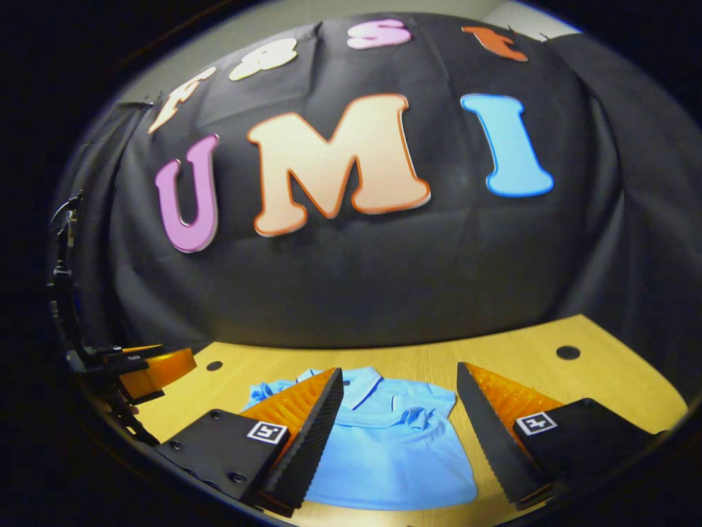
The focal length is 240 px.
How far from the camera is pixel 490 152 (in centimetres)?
35.7

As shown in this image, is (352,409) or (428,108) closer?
(352,409)

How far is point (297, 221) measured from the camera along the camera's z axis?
450mm

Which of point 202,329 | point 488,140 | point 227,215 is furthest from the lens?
point 202,329

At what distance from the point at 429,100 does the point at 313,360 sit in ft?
2.25

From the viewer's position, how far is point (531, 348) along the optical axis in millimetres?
337

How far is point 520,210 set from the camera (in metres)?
0.37

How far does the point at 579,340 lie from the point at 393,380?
0.41 metres

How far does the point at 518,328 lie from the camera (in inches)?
17.01

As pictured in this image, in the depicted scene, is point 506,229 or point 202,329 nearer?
point 506,229

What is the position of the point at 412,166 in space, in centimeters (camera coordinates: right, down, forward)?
(10.6, -20.6, 39.0)

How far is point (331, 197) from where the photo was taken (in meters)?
0.43

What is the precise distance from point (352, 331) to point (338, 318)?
0.05 metres

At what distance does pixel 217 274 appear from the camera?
20.83 inches

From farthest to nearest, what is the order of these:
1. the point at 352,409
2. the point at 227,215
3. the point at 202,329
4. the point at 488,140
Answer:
the point at 202,329 > the point at 227,215 > the point at 488,140 > the point at 352,409

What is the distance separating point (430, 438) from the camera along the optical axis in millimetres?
211

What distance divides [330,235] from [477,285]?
0.32 m

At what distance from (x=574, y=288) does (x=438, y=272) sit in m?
0.40

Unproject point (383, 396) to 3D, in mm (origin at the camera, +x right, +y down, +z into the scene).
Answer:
(43, 250, 329)

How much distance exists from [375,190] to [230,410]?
558mm

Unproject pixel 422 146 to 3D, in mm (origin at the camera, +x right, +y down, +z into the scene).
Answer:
(124, -256, 379)

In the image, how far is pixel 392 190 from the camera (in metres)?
0.41

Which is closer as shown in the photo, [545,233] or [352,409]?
[352,409]
